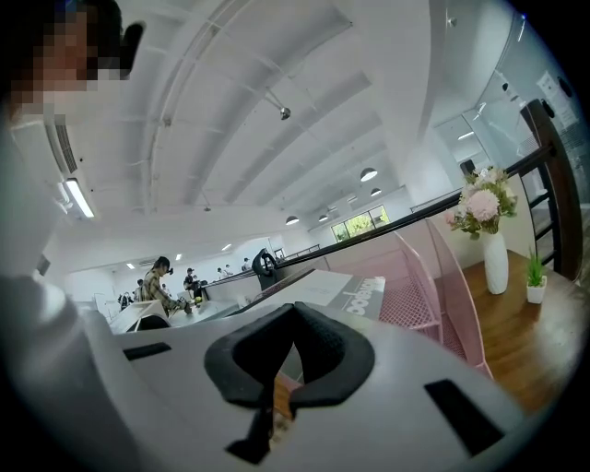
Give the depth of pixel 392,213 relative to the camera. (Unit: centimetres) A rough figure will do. 545
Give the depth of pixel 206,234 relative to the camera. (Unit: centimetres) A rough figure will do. 468
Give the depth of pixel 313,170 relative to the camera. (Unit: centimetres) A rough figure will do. 451
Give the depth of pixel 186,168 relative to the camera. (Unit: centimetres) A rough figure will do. 266
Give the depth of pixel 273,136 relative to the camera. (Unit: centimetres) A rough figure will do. 293
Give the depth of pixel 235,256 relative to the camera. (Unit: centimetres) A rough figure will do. 574
